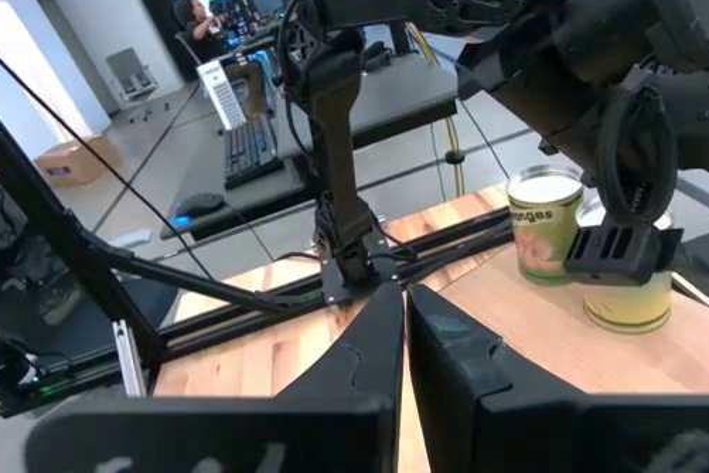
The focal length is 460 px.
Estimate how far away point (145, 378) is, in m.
0.733
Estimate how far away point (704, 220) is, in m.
1.804
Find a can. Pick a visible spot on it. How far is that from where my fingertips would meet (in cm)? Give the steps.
Where the fingertips would meet: at (407, 298), depth ≈ 10.9 cm
Can: at (545, 189), depth ≈ 41.5 cm
Forward = object depth − fingertip depth = 41.5 − 10.9 = 30.6 cm
Right of the fingertips ≈ 15.6 cm
Down from the fingertips ≈ -4.7 cm
Distance = √(forward² + right² + down²) = √(30.6² + 15.6² + (-4.7)²) = 34.7 cm
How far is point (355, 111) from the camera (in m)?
1.090
